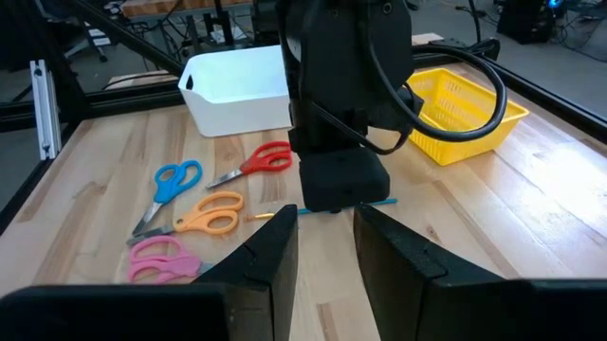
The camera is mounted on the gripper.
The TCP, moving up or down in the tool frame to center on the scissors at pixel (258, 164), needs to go 3 in down.
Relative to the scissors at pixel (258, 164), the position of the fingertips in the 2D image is lower.
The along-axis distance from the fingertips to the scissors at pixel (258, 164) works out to 11 in.
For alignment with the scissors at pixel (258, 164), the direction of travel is left.
